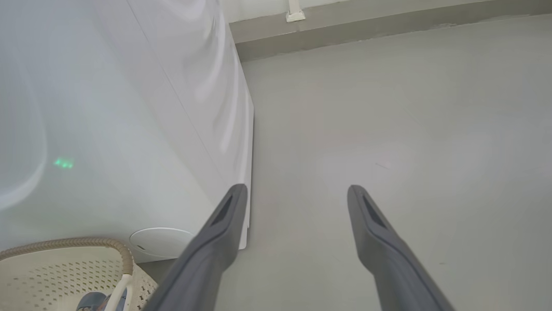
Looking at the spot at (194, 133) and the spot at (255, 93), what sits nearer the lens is the spot at (194, 133).
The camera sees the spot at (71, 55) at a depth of 19.9 cm.
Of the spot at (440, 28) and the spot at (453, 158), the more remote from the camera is the spot at (440, 28).
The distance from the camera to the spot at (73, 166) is 28.0 cm.
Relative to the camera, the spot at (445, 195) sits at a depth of 46.7 cm.
